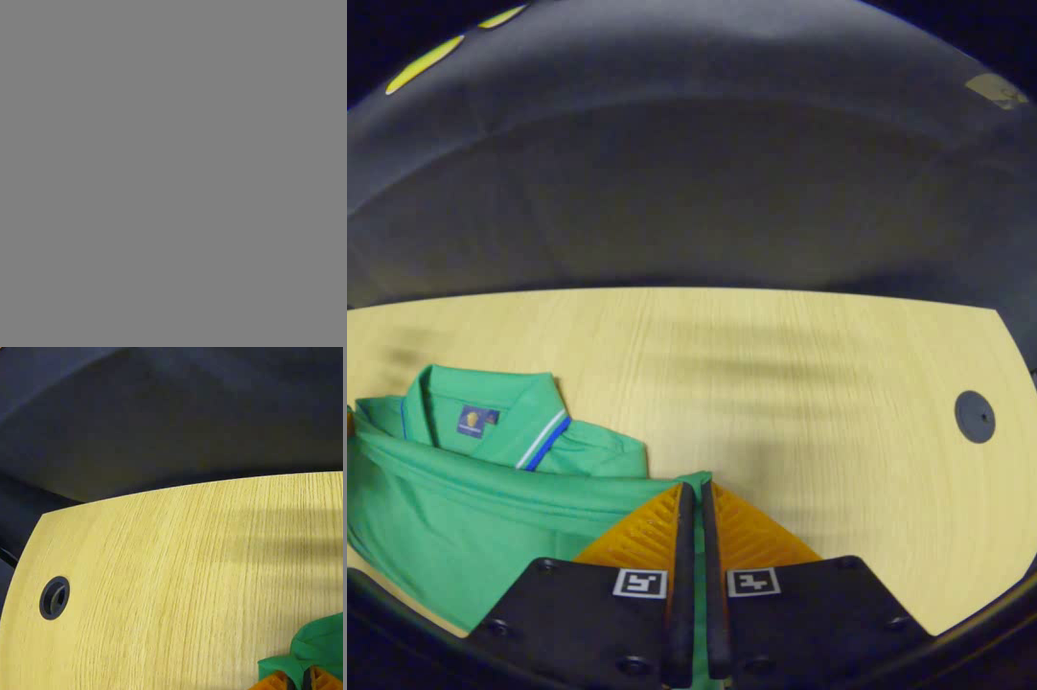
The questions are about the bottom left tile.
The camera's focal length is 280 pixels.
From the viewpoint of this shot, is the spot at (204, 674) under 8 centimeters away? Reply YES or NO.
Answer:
NO
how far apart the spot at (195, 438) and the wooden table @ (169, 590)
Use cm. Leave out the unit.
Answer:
14.6
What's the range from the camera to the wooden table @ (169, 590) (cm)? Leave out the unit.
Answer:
20.3
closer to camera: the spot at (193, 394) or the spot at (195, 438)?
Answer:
spot at (193, 394)
